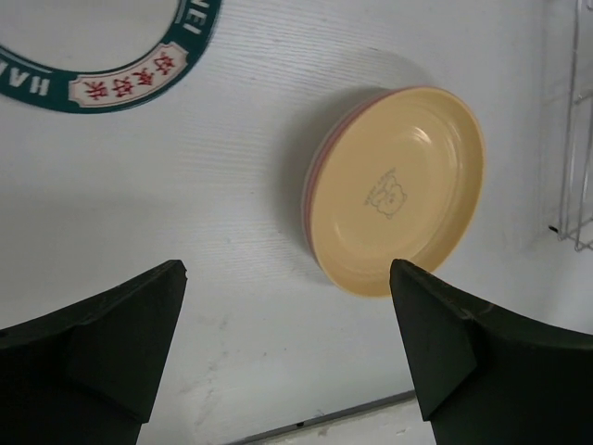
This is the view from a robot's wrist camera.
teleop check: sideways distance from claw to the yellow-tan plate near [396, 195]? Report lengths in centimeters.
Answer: right by 10.0
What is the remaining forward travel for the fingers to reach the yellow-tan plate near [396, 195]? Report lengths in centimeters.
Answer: 16.3
